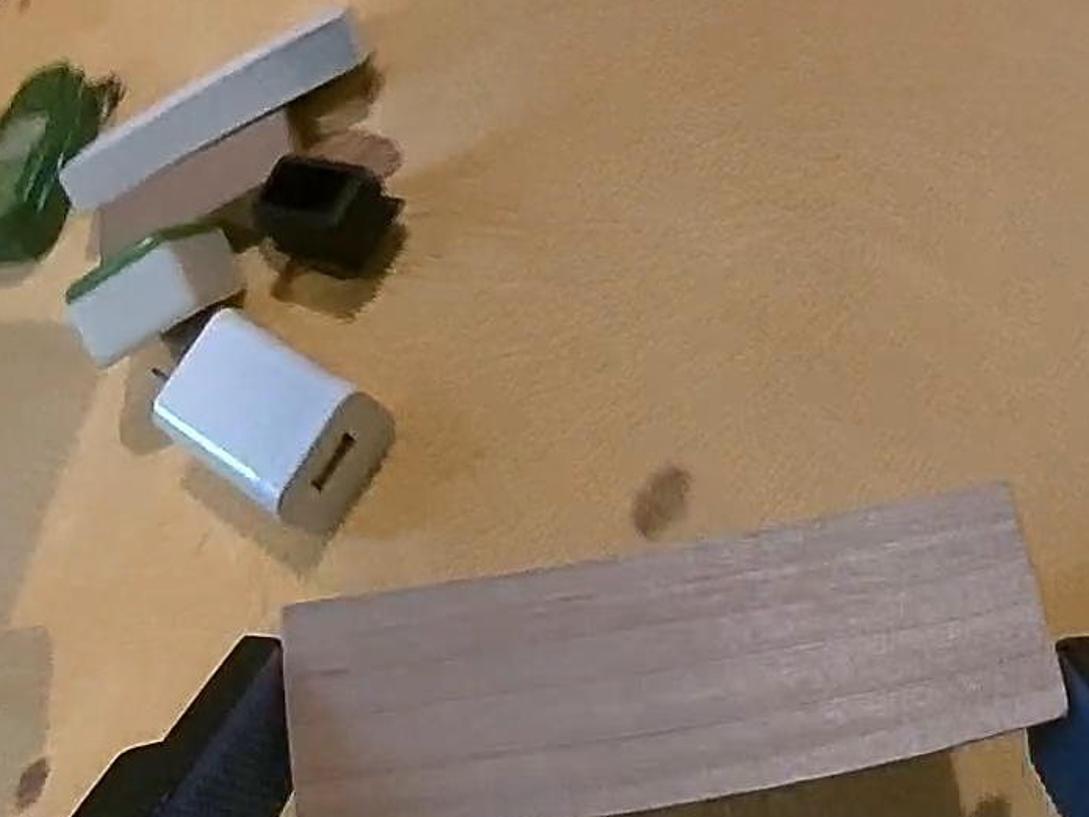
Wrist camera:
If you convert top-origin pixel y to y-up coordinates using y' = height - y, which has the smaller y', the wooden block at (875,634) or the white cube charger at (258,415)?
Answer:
the wooden block
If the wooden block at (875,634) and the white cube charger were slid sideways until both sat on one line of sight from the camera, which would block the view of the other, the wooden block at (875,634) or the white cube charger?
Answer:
the wooden block
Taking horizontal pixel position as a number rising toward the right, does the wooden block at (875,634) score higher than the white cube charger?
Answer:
yes
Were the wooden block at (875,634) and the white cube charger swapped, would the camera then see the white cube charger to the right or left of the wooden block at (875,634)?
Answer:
right
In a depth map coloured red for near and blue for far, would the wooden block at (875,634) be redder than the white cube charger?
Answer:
yes
